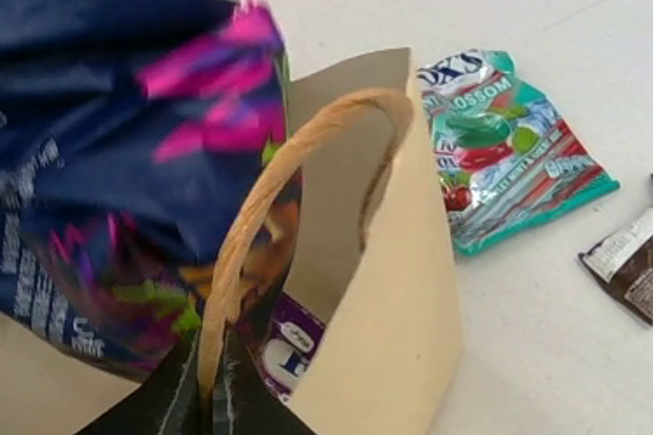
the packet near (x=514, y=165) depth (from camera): 18.2in
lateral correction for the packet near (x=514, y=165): Right
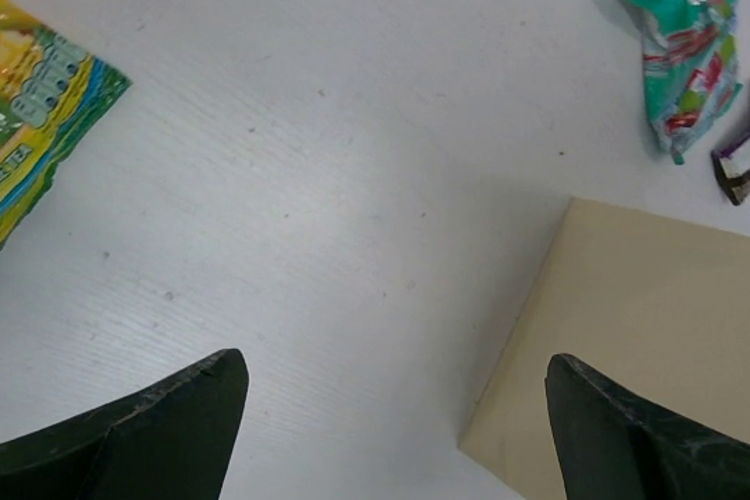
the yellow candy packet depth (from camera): 8.3in
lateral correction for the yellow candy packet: Left
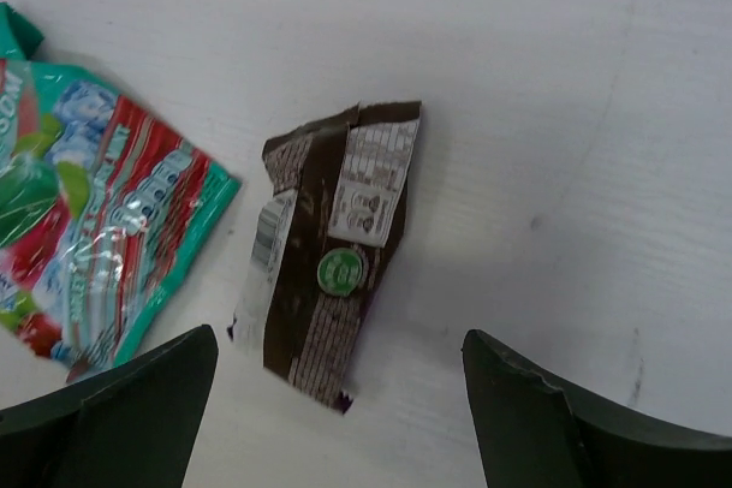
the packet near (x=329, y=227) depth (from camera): 6.1in
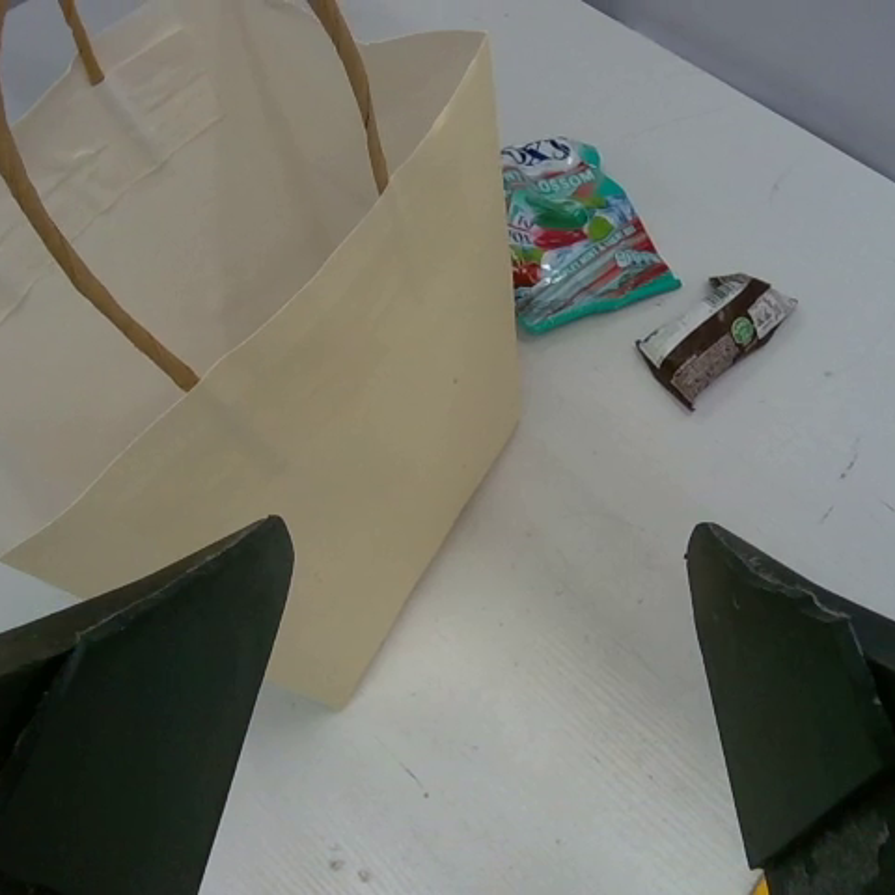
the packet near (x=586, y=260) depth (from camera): 19.6in
